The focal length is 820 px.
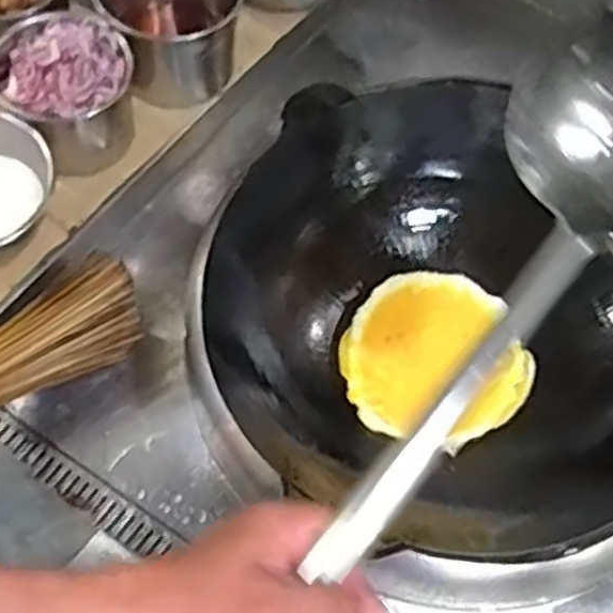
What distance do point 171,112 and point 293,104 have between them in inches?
5.71

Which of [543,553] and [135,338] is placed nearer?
[543,553]

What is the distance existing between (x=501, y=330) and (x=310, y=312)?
0.256 m

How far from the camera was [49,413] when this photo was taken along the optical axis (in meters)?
0.813

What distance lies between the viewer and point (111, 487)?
2.553 ft

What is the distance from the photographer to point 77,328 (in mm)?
767

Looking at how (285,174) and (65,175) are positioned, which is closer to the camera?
(285,174)

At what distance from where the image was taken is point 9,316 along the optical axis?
0.804m

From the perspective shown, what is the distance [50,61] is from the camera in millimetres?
824

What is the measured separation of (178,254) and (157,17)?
267 millimetres

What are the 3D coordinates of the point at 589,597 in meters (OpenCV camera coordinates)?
(0.267, 0.274, 0.753)

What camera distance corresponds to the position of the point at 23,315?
30.57 inches

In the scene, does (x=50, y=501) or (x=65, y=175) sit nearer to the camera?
(x=50, y=501)

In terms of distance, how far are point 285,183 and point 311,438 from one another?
9.34 inches

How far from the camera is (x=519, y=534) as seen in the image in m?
0.617

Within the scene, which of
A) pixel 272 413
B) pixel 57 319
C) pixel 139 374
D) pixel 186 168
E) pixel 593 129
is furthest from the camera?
pixel 186 168

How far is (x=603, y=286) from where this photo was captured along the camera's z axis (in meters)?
0.753

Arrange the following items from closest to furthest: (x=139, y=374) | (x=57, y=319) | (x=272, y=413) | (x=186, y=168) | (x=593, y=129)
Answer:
(x=593, y=129) → (x=272, y=413) → (x=57, y=319) → (x=139, y=374) → (x=186, y=168)

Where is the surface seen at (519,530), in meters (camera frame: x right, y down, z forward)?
(0.163, 0.172, 0.619)

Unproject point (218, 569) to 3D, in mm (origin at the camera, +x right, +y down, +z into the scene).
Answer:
(-42, 125, 379)

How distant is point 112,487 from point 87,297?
18.3cm

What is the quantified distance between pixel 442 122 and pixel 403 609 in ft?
1.474

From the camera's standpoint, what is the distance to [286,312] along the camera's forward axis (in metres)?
0.696
